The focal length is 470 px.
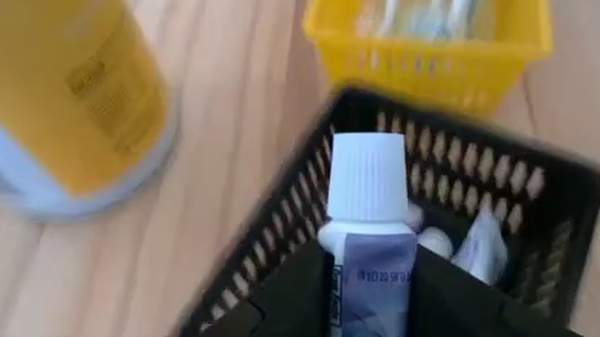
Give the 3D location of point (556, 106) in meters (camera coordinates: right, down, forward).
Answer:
(0.142, -0.034, 0.251)

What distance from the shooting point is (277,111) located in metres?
0.270

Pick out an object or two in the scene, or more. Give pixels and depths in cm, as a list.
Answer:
- small white tube (369, 280): 8.6 cm
- black bin (533, 233): 18.8 cm
- yellow bin (434, 9): 25.4 cm

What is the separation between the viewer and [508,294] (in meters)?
0.181

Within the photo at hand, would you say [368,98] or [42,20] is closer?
[42,20]

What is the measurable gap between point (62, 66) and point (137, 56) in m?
0.048

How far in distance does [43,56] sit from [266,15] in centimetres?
17.1

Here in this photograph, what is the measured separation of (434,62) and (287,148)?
88 mm

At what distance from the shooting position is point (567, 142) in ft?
0.778

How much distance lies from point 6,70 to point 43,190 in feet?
0.218

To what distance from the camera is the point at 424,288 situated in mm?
83

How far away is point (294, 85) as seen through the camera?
0.280m

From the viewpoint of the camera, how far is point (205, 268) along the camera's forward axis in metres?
0.220

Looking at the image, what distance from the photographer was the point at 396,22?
0.256 metres

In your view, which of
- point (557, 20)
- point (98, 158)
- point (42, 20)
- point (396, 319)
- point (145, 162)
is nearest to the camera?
point (396, 319)

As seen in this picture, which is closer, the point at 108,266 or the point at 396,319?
the point at 396,319

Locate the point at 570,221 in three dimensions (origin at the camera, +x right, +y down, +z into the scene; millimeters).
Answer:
(100, 20, 165)

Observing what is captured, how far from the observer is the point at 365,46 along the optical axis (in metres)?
0.215
